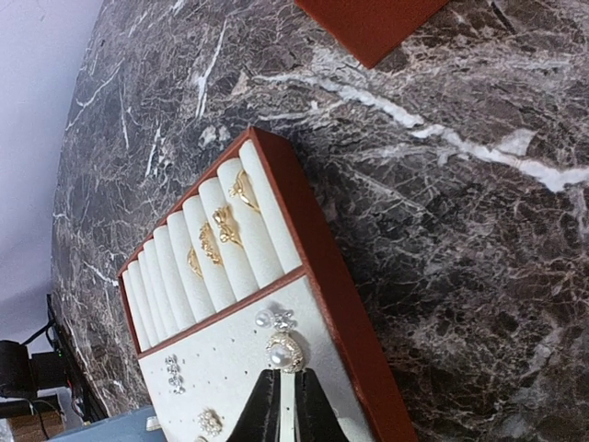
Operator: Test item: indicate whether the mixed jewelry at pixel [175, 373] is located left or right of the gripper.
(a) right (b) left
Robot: b
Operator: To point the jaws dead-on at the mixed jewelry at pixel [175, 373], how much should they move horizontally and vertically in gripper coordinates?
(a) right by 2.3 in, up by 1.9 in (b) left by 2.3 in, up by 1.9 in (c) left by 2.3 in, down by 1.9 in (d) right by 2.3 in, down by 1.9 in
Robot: c
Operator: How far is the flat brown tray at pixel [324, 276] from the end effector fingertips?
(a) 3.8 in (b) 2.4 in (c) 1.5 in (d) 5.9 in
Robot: c
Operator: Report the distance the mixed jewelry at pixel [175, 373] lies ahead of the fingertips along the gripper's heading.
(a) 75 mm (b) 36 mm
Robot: b
